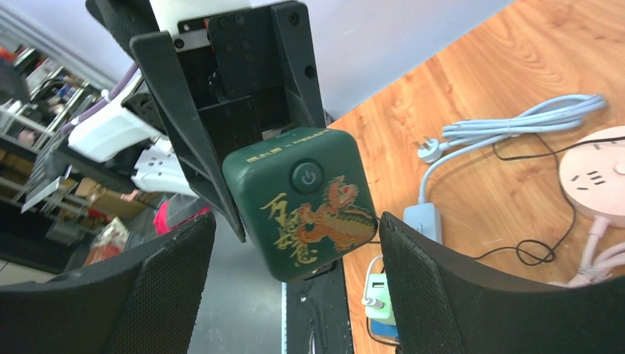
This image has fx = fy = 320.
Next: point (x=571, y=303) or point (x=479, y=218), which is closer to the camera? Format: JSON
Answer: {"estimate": "point (x=571, y=303)"}
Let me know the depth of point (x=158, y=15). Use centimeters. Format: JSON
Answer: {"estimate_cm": 18.9}
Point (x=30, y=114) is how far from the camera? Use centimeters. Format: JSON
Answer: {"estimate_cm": 350.2}
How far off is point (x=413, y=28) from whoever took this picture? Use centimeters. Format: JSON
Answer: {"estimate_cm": 62.7}
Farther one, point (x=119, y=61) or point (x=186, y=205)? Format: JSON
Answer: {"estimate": "point (x=186, y=205)"}
